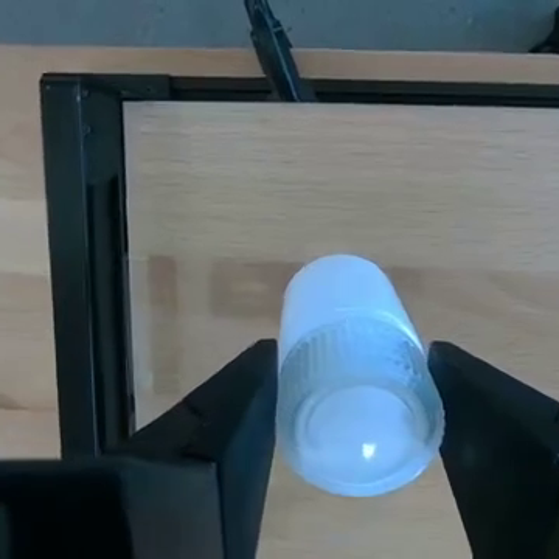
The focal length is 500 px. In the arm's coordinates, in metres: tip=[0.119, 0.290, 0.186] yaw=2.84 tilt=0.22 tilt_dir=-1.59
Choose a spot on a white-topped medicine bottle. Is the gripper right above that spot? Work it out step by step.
White-topped medicine bottle: pixel (350, 378)
Where the gripper would land: (355, 372)
Gap right in the picture ~ -0.001 m
Gap up in the picture ~ 0.004 m
Picture right, in the arm's axes = (cos(yaw), sin(yaw)) = (cos(2.84), sin(2.84)) = (-0.955, 0.297)
Picture up, in the arm's axes = (-sin(yaw), cos(yaw)) = (-0.297, -0.955)
Move = gap right * picture right + gap up * picture up = -0.001 * (-0.955, 0.297) + 0.004 * (-0.297, -0.955) = (0.000, -0.004) m
Goal = tip + move = (0.119, 0.290) + (0.000, -0.004) = (0.119, 0.286) m
Length of the move = sqrt(0.000**2 + (-0.004)**2) = 0.004 m
Lined up (within 0.02 m)? 0.004 < 0.02, so yes
